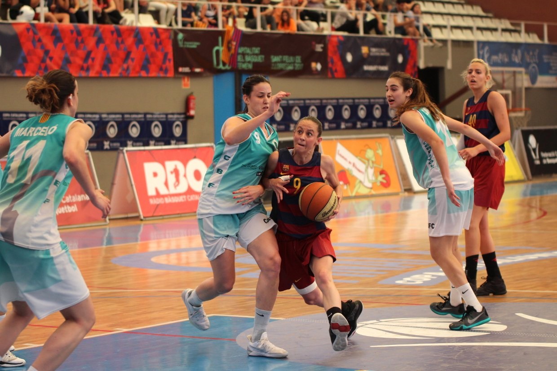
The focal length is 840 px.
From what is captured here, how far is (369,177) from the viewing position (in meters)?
18.9

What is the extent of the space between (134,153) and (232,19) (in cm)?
550

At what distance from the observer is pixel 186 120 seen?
19.3 meters

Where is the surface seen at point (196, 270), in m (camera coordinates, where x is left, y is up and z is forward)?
(0.95, -0.98, 9.63)

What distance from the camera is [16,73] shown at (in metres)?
16.0

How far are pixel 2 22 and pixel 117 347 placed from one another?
448 inches

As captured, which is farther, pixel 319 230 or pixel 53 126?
pixel 319 230

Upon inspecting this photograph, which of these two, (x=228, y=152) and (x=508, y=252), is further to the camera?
(x=508, y=252)

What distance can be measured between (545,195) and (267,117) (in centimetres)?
1364

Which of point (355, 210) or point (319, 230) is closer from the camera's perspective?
point (319, 230)

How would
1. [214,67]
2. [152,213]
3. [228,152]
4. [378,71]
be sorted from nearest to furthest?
1. [228,152]
2. [152,213]
3. [214,67]
4. [378,71]

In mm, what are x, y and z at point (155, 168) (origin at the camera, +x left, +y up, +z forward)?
(2308, 312, 15781)

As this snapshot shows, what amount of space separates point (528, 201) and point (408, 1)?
9.76 meters

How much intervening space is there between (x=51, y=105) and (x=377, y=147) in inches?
602

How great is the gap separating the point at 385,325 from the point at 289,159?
1.56 meters

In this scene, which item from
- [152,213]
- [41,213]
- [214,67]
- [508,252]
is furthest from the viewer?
[214,67]

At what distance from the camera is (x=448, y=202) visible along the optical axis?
620 cm

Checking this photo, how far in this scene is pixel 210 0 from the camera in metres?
20.2

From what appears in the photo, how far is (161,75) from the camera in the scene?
60.5ft

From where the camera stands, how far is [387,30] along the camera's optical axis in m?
23.2

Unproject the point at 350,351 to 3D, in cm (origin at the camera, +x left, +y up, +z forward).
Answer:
(-48, -112, 563)

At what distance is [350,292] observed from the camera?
7969 mm

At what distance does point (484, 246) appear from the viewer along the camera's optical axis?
25.2 ft
